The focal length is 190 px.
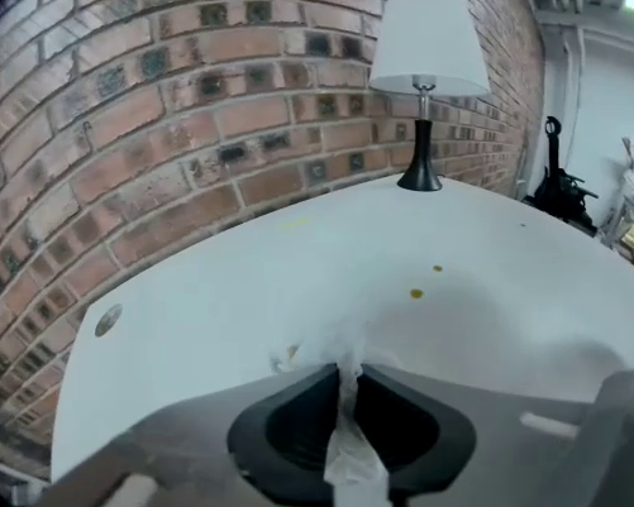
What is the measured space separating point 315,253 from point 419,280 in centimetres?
11.7

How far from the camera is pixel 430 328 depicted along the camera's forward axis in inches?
4.69

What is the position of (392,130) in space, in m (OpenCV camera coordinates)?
(0.178, -0.306, 0.408)

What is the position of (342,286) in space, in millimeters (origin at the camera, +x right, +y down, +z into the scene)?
(23, 30, 172)

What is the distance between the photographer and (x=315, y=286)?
0.585 feet

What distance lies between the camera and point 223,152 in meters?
0.279

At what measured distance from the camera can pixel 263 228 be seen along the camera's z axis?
30.4 centimetres

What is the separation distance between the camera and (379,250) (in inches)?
8.08

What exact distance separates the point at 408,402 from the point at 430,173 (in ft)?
1.347

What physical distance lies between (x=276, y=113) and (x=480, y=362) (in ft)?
1.339

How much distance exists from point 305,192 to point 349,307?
0.950 ft

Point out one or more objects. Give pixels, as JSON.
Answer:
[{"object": "tissue", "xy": [325, 352]}, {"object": "wall", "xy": [184, 105]}, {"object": "lamp", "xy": [427, 53]}]

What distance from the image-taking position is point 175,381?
0.118 metres

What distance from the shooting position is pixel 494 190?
3.018ft

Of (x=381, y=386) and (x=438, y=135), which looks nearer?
(x=381, y=386)

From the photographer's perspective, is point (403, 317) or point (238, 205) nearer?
point (403, 317)

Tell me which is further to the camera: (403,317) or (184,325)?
(184,325)

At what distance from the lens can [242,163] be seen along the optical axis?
301 mm
